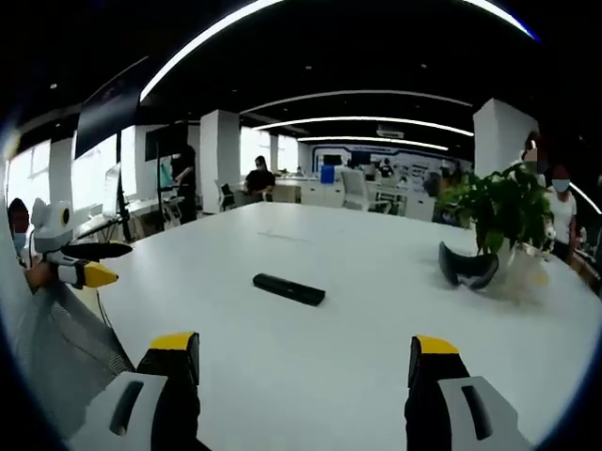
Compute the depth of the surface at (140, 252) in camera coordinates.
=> Approx. 530mm
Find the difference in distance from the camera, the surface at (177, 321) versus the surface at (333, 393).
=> Approx. 95mm
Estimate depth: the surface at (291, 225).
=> Approx. 815mm
